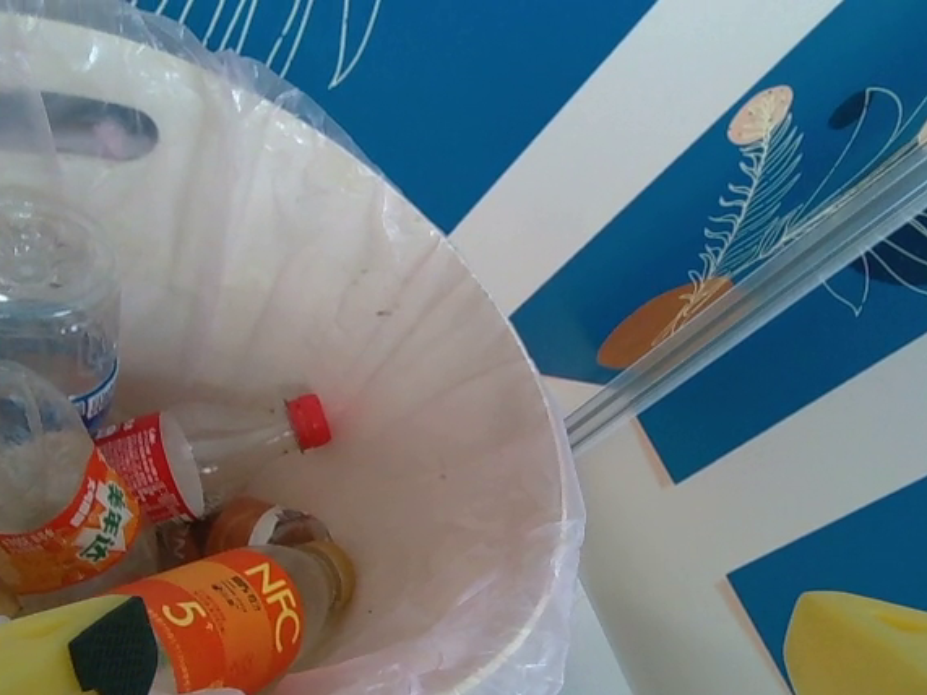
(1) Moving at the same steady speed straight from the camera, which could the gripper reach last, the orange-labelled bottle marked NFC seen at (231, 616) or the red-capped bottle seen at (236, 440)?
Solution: The red-capped bottle
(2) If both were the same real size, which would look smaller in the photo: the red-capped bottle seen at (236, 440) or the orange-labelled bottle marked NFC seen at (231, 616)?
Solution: The red-capped bottle
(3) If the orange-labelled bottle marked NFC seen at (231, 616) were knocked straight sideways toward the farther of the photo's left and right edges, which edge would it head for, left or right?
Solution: Right
